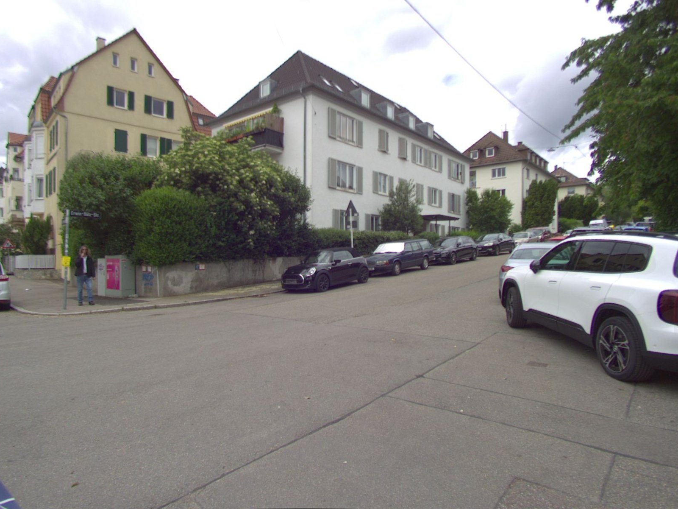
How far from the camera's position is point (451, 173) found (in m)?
39.0

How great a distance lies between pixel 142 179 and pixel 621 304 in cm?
1428

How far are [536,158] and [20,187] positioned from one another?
6721 centimetres

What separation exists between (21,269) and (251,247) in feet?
73.0

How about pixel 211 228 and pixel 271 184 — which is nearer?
pixel 211 228

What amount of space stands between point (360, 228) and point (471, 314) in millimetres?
18913

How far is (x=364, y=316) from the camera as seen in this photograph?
8.85 m

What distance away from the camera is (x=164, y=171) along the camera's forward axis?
14609mm

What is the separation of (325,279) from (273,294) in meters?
1.95

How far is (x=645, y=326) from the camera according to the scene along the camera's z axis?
4.71m

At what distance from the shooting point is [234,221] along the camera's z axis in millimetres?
16751

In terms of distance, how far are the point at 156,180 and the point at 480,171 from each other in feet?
168

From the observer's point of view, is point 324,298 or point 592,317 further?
point 324,298

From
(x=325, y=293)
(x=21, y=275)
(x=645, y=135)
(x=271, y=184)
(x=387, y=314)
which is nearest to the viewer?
(x=387, y=314)

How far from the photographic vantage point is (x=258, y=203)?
52.7ft

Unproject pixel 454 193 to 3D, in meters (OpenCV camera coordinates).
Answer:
(10.38, -5.40, 39.30)

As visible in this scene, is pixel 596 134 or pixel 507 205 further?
pixel 507 205

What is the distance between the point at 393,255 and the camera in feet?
60.7

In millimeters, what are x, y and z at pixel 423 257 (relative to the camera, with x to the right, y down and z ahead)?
(4052, 123, 20830)

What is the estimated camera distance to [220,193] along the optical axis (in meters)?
15.4

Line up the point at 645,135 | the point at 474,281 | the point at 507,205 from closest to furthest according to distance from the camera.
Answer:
the point at 645,135 → the point at 474,281 → the point at 507,205

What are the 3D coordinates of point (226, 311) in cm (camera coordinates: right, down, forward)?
(-274, 134, 1013)

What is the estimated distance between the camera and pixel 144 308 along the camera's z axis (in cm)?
1156
